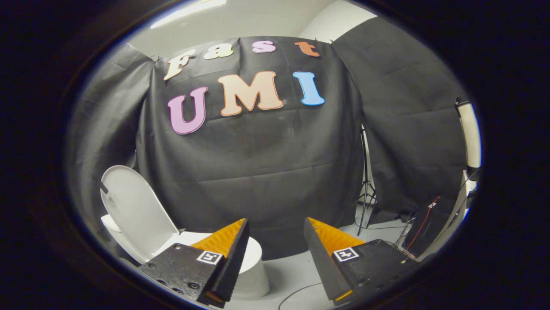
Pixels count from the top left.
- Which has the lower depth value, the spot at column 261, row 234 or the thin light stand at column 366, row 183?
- The spot at column 261, row 234
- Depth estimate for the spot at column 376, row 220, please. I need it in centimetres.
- 76.7 centimetres
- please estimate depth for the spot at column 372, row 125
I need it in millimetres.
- 729 millimetres
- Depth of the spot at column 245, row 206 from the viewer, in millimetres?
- 611 millimetres
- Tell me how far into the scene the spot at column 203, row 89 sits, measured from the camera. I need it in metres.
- 0.615 metres
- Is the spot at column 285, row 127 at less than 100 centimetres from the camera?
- Yes
